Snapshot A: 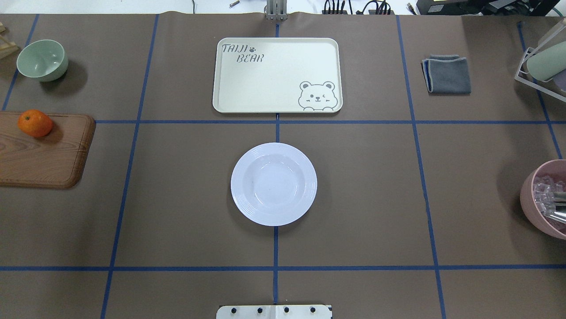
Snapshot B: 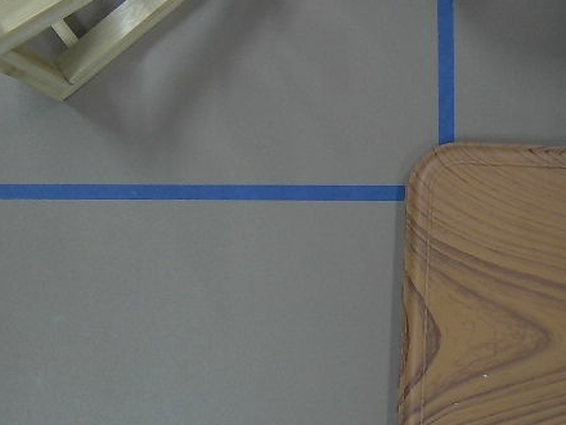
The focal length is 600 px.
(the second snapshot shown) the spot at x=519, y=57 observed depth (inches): 14.4
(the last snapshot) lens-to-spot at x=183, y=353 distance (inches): 15.2
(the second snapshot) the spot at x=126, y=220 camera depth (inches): 15.5
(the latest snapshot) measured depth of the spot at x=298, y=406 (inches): 14.7
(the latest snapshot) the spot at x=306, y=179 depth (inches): 15.0
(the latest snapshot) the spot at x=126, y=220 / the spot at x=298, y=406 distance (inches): 6.3
